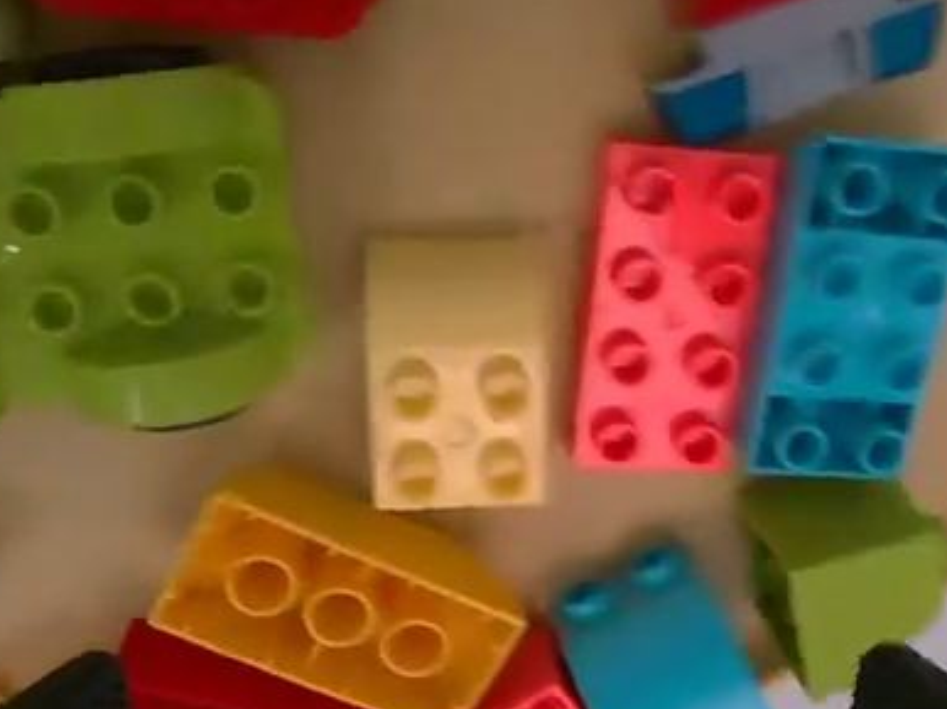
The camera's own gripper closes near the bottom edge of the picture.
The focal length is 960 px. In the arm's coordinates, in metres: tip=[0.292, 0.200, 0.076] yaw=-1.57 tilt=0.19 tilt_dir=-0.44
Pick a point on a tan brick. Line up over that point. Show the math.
Tan brick: pixel (457, 374)
Going straight down, the gripper lands at: (460, 418)
Offset right in the image ≈ -0.001 m
Offset up in the image ≈ 0.008 m
Image right, in the arm's axes = (cos(yaw), sin(yaw)) = (cos(-1.57), sin(-1.57)) = (0.001, -1.000)
Image up, in the arm's axes = (-sin(yaw), cos(yaw)) = (1.000, 0.001)
Move = offset right × image right + offset up × image up = -0.001 × (0.001, -1.000) + 0.008 × (1.000, 0.001) = (0.008, 0.001) m
Target = tip + move = (0.292, 0.200) + (0.008, 0.001) = (0.300, 0.201) m
Distance to move = √(0.008² + 0.001²) = 0.008 m
Lined up before the move (within 0.02 m)? 0.008 < 0.02, so yes
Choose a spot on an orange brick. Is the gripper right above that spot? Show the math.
Orange brick: pixel (339, 602)
Going straight down, the gripper lands at: (460, 418)
Offset right in the image ≈ -0.025 m
Offset up in the image ≈ -0.041 m
Image right, in the arm's axes = (cos(yaw), sin(yaw)) = (cos(-1.57), sin(-1.57)) = (0.001, -1.000)
Image up, in the arm's axes = (-sin(yaw), cos(yaw)) = (1.000, 0.001)
Move = offset right × image right + offset up × image up = -0.025 × (0.001, -1.000) + (-0.041) × (1.000, 0.001) = (-0.041, 0.025) m
Target = tip + move = (0.292, 0.200) + (-0.041, 0.025) = (0.251, 0.225) m
Distance to move = √((-0.041)² + 0.025²) = 0.048 m
Lined up (within 0.02 m)? 0.048 ≥ 0.02, so no
